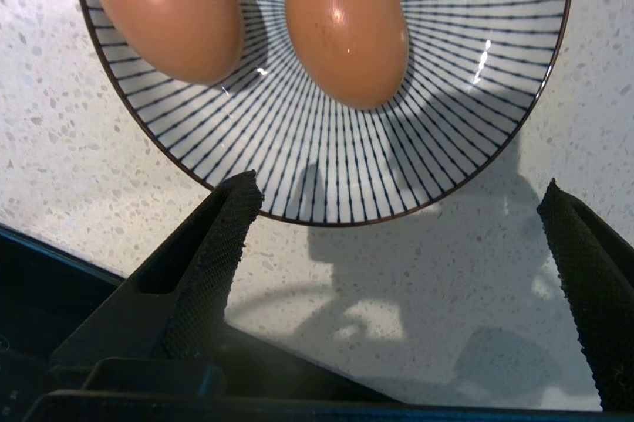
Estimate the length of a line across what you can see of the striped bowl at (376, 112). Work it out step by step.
True span ≈ 16.9 cm
Edge pixels: (131, 112), (529, 112)
Apparent span = 529 - 131 = 398 px
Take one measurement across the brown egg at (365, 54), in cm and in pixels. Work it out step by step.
True span ≈ 4.2 cm
Edge pixels: (297, 54), (407, 54)
Apparent span = 407 - 297 = 110 px
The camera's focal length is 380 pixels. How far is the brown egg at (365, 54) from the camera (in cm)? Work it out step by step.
Distance = focal length * true span / apparent span = 380 * 4.2 / 110 = 14.5 cm
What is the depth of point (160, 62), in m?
0.138
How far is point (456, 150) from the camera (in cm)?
18.0
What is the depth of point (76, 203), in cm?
19.8
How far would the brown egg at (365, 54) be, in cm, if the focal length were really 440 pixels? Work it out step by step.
Distance = focal length * true span / apparent span = 440 * 4.2 / 110 = 16.8 cm
